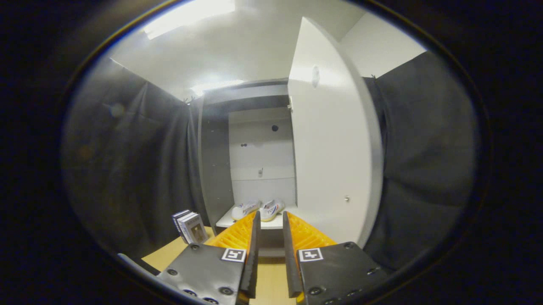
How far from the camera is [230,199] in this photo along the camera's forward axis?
0.69 m

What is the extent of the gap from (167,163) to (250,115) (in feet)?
2.25

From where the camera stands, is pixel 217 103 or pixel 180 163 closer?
pixel 217 103

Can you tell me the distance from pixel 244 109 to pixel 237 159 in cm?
32.6

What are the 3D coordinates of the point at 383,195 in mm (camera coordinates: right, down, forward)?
(787, 312, 744)

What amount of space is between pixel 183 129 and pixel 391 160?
61.46 inches

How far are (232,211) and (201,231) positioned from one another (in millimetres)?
430

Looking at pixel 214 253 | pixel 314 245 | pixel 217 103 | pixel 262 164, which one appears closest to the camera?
pixel 214 253

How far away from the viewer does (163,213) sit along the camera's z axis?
2.060 feet

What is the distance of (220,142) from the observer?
62.9 cm

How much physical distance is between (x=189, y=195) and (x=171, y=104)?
2.687 ft

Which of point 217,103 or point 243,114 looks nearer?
point 217,103

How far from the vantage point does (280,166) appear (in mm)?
744

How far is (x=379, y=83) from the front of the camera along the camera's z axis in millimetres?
735

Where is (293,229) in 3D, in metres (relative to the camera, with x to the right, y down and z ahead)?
(0.017, 0.074, 0.109)

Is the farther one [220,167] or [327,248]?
[220,167]

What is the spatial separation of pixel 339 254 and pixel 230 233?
0.09m

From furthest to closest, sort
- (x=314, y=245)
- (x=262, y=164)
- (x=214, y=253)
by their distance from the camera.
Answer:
(x=262, y=164), (x=314, y=245), (x=214, y=253)

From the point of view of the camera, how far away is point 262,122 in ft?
2.48

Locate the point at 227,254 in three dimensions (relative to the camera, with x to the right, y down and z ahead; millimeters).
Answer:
(-30, 70, 63)

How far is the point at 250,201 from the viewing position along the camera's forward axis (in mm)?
703

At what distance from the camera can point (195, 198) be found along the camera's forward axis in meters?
0.87

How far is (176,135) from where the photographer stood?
852 mm
